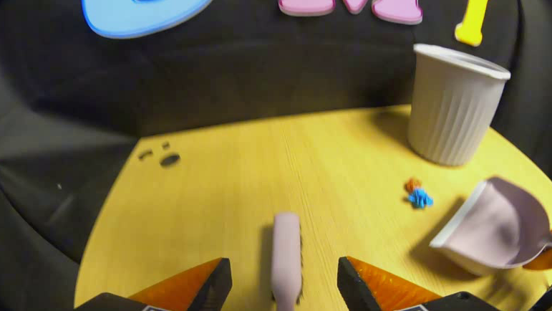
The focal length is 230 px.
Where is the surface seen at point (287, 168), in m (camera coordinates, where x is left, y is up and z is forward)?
(-0.021, -0.026, 0.408)

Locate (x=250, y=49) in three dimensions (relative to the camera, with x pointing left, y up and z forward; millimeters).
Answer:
(49, 226, 385)

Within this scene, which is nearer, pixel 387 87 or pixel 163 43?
pixel 163 43

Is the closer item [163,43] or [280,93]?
[163,43]

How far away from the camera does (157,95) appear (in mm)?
422

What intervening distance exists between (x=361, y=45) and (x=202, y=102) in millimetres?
364

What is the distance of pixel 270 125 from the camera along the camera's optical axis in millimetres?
522

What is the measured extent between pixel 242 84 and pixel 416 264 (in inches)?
18.17

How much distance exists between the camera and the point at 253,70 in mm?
423

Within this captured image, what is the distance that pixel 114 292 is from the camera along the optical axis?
0.672 feet

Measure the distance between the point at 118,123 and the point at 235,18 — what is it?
0.37m

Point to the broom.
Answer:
(286,282)

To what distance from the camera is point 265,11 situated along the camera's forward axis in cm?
33.4

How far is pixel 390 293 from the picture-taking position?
8.0cm

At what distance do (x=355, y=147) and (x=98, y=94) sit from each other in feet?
1.87

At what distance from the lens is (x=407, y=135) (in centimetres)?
43.0

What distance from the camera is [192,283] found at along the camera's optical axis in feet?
0.32

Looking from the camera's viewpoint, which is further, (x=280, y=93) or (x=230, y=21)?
(x=280, y=93)
